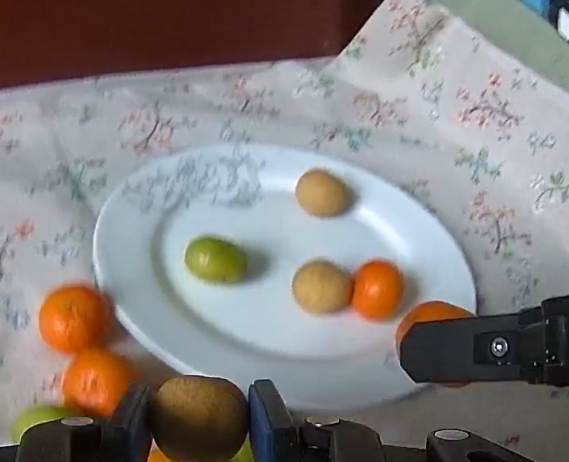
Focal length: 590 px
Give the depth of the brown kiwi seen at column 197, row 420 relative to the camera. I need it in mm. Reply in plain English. The depth is 134 mm.
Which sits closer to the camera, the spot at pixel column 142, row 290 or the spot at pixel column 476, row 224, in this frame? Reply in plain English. That would be the spot at pixel column 142, row 290.
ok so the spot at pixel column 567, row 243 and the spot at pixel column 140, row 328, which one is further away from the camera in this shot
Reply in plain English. The spot at pixel column 567, row 243 is the farther one.
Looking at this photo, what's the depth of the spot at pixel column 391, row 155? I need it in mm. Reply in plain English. Roughly 437 mm from the viewpoint.
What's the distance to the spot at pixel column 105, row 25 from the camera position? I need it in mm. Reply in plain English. Depth: 404 mm.
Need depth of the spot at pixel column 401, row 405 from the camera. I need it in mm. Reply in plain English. 260 mm, roughly.
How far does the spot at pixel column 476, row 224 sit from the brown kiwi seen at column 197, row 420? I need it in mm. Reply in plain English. approx 308 mm
